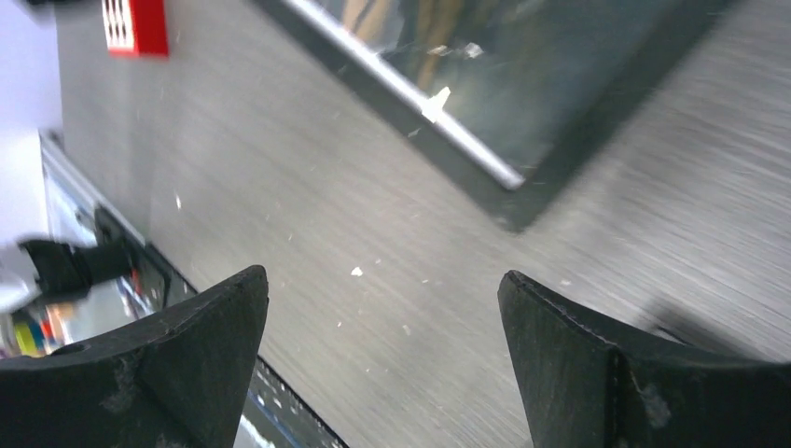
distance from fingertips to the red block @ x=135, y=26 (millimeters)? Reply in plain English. The distance from the fingertips to the red block @ x=135, y=26 is 419 mm.
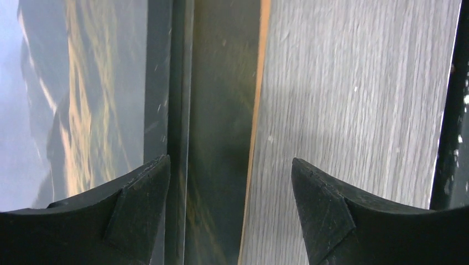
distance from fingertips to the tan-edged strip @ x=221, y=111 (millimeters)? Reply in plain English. The distance from the fingertips to the tan-edged strip @ x=221, y=111 is 57 mm.
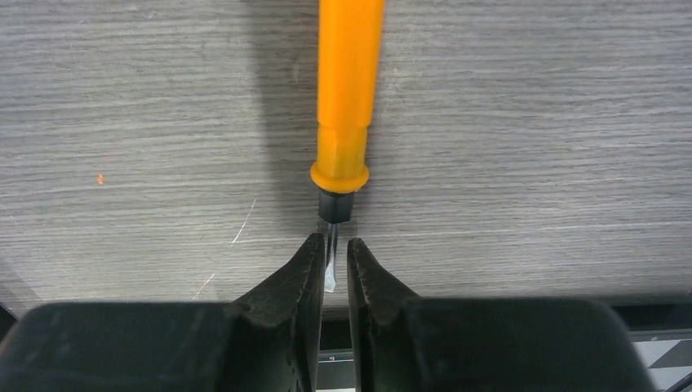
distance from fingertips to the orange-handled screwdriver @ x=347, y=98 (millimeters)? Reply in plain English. The distance from the fingertips to the orange-handled screwdriver @ x=347, y=98 is 69 mm.
